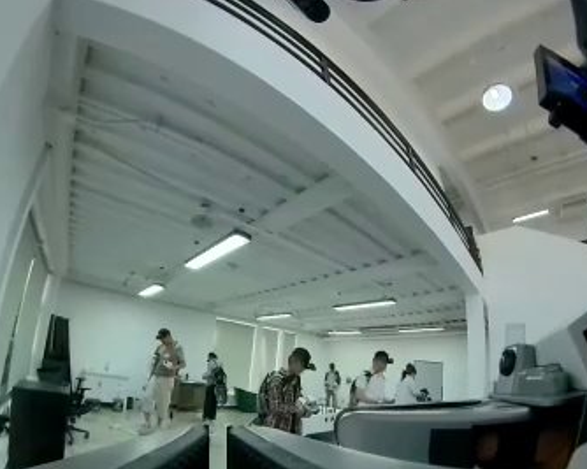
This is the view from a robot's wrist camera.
Query: which is deeper pixel <213, 199> or pixel <336, 343>
Result: pixel <336, 343>
Query: From the camera's point of view, is pixel <69, 176> more than 0.97 m away? Reply YES or NO.
Result: YES.
Query: Report the point-to-point distance between pixel <231, 357> and pixel <354, 201>. Measure in m.
Result: 3.84
Query: Work out how far pixel <231, 357> is from the camera's viewpoint. Measure in m.
Result: 4.67
